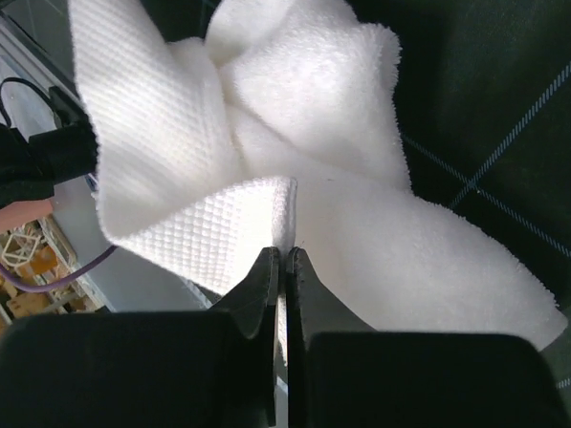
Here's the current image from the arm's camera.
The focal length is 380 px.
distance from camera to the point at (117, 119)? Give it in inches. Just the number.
8.1
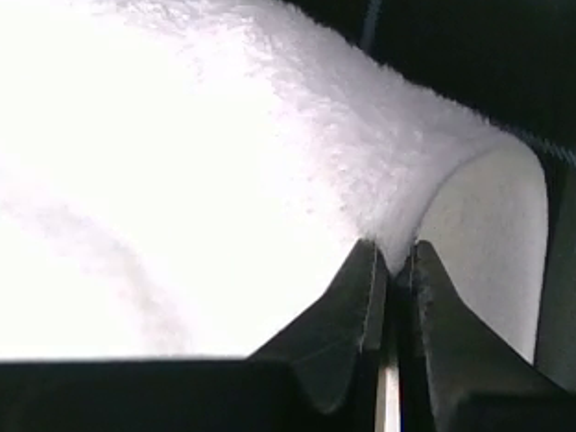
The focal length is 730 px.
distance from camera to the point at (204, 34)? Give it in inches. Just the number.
7.1
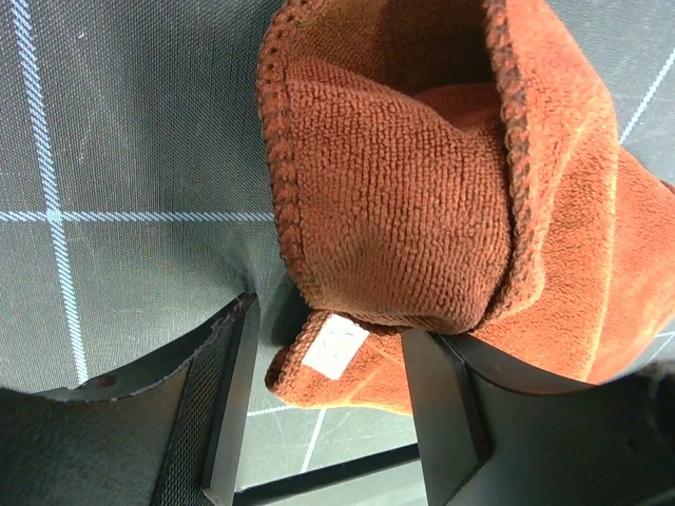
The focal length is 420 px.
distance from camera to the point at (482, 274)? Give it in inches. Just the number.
3.7
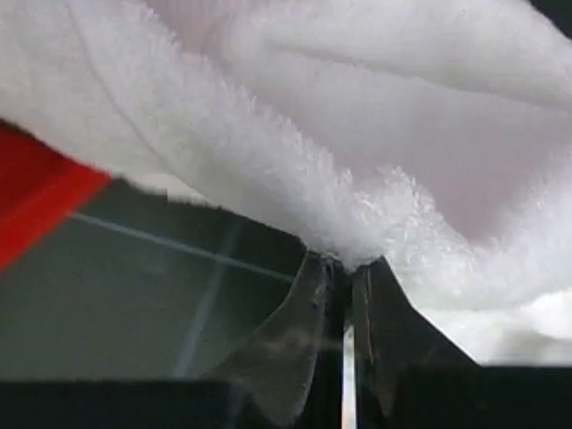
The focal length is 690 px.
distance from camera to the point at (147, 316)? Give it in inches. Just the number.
13.7
